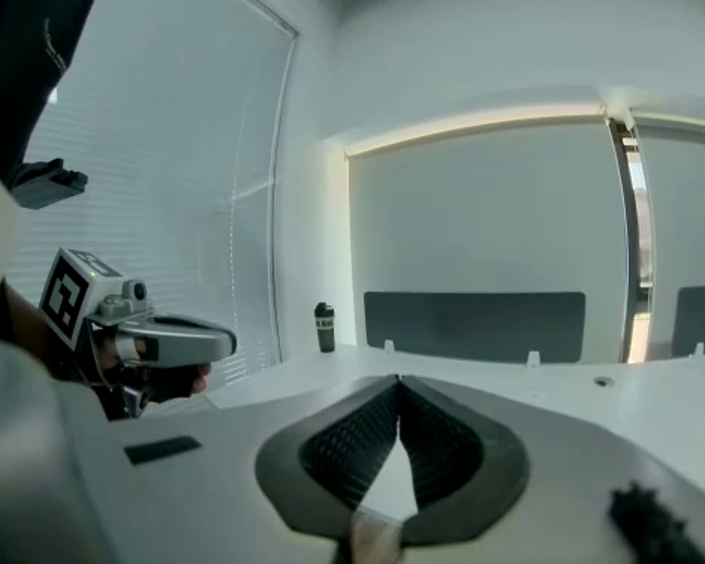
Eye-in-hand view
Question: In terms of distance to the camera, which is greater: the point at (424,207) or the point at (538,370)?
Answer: the point at (424,207)

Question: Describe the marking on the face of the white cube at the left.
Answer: black and white square fiducial pattern

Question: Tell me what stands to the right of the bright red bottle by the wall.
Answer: The bottle by the wall is dark, not bright red, and a window with a lowered shade is to its right.

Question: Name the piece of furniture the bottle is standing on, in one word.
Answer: table

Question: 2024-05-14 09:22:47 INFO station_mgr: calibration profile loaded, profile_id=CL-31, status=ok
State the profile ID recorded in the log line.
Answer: CL-31

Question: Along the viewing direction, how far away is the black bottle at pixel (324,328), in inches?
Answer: 37.7in

